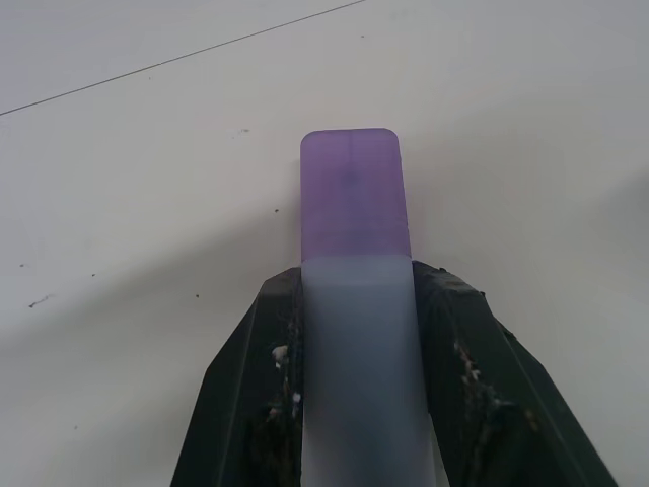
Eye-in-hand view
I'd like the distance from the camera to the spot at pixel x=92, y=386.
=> It's about 10 centimetres away.
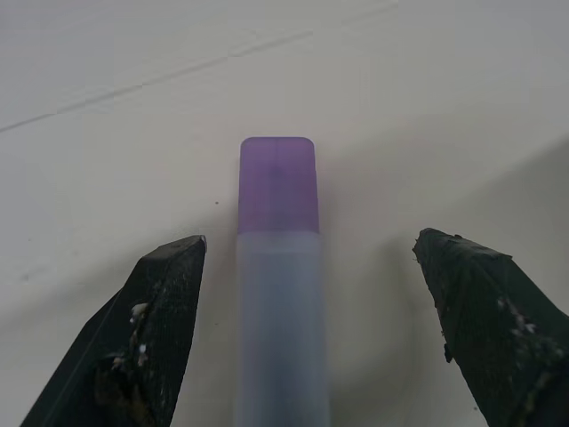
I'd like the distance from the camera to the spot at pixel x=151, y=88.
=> It's about 15 centimetres away.
